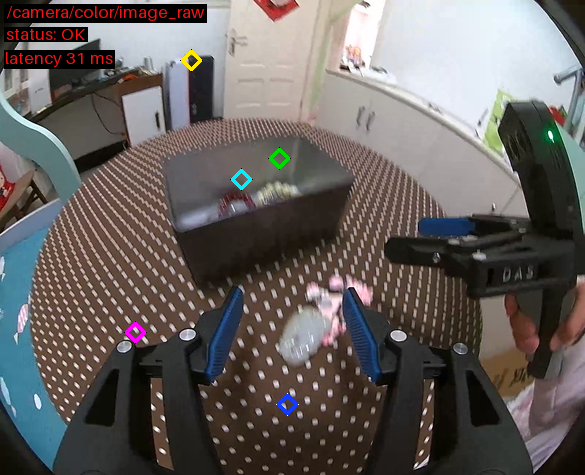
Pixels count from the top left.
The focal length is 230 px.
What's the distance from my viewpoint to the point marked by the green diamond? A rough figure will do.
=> From the viewpoint of this photo, the point marked by the green diamond is 231 millimeters away.
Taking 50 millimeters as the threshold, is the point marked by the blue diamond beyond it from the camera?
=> yes
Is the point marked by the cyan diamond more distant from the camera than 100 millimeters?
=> yes
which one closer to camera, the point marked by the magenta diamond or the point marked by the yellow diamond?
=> Weighing the point marked by the magenta diamond against the point marked by the yellow diamond for camera distance, the nearer is the point marked by the magenta diamond.
